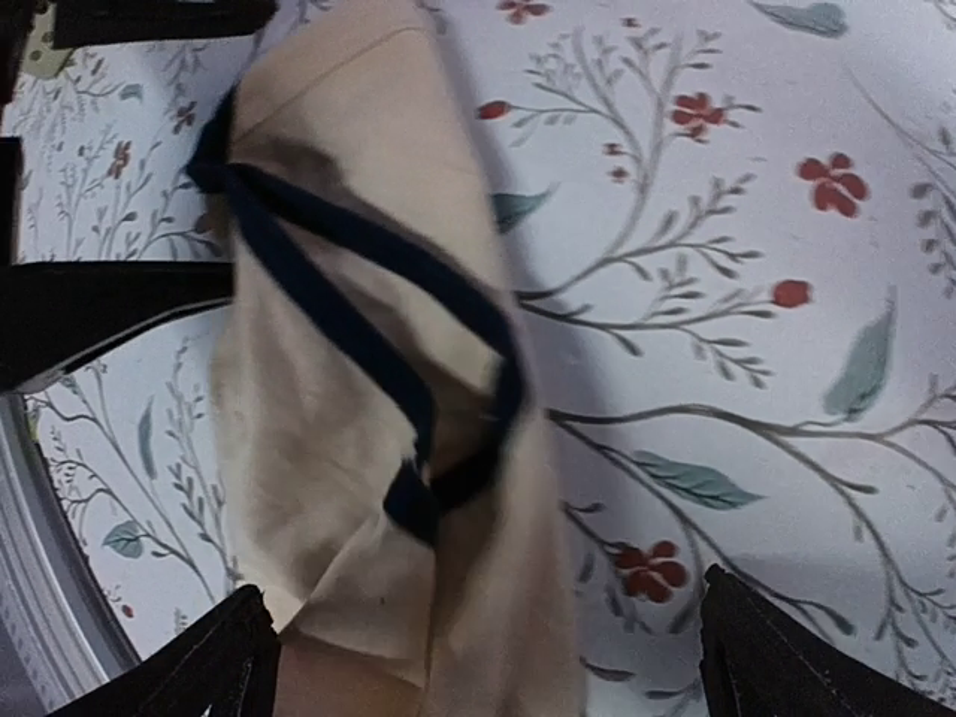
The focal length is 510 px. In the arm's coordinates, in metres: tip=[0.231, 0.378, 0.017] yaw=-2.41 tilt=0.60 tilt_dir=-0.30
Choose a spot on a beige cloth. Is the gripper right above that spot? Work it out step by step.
Beige cloth: at (404, 628)
Where the gripper would land: (491, 610)
Gap right in the picture ≈ -0.016 m
Gap up in the picture ≈ -0.003 m
Picture right, in the arm's axes = (cos(yaw), sin(yaw)) = (cos(-2.41), sin(-2.41)) = (-0.744, -0.668)
Picture up, in the arm's axes = (-sin(yaw), cos(yaw)) = (0.668, -0.744)
Move = gap right · picture right + gap up · picture up = -0.016 · (-0.744, -0.668) + (-0.003) · (0.668, -0.744) = (0.010, 0.013) m
Target = tip + move = (0.231, 0.378) + (0.010, 0.013) = (0.241, 0.391) m
Distance to move = √(0.010² + 0.013²) = 0.016 m
Lined up (within 0.02 m)? 0.016 < 0.02, so yes
